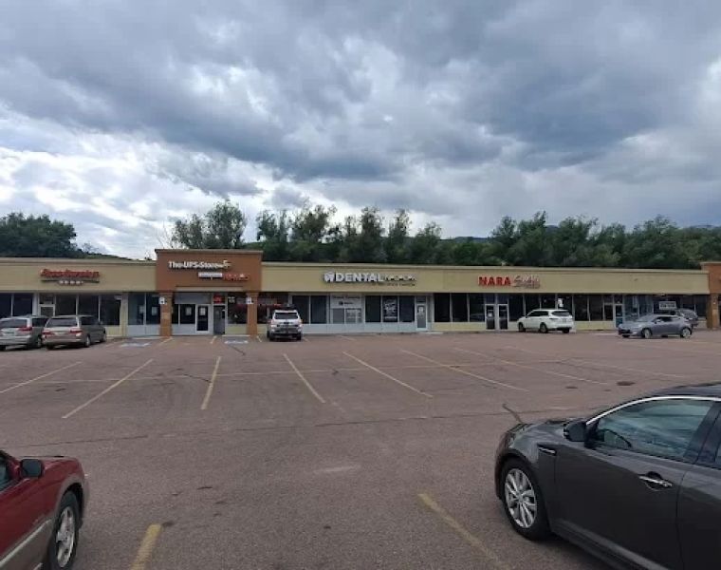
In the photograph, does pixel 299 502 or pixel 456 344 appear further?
pixel 456 344

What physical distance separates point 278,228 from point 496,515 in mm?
62047

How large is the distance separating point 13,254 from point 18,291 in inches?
2083

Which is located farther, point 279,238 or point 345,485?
point 279,238

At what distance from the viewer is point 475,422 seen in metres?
9.77

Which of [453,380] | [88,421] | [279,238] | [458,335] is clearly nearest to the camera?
[88,421]

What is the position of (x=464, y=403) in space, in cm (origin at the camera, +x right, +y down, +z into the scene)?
(218, 247, 1178)

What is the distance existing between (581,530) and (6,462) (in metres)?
4.03

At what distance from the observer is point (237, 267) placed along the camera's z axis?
3756 centimetres

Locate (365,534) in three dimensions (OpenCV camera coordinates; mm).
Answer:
(45, 2149, 4852)

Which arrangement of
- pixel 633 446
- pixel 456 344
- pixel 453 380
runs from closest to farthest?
1. pixel 633 446
2. pixel 453 380
3. pixel 456 344

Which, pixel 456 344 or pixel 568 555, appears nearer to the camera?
pixel 568 555

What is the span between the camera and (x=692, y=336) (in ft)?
115

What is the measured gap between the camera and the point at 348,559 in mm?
4359

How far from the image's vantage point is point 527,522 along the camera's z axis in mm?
4754

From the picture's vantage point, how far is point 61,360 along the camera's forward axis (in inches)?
844

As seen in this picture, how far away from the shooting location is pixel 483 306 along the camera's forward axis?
143 ft

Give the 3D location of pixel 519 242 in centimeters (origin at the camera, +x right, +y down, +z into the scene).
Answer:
(1840, -489, 6512)

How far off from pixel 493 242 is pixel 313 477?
65.1 metres

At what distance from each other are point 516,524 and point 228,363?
52.6 feet

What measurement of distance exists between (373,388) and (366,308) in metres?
27.0

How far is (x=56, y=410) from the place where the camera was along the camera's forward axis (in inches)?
444

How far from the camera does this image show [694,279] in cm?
4844
